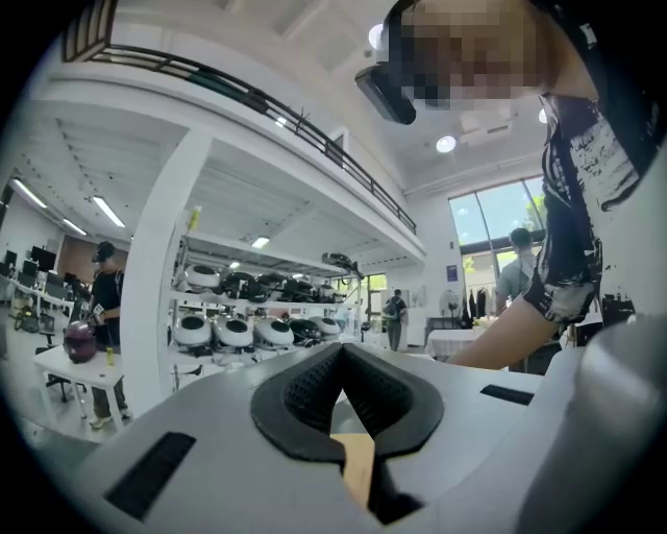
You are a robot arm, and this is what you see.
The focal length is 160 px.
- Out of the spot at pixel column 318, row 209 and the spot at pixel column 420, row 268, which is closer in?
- The spot at pixel column 318, row 209.
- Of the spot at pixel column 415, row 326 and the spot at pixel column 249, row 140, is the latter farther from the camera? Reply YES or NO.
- NO.
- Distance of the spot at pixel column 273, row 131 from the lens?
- Approx. 3.7 ft.
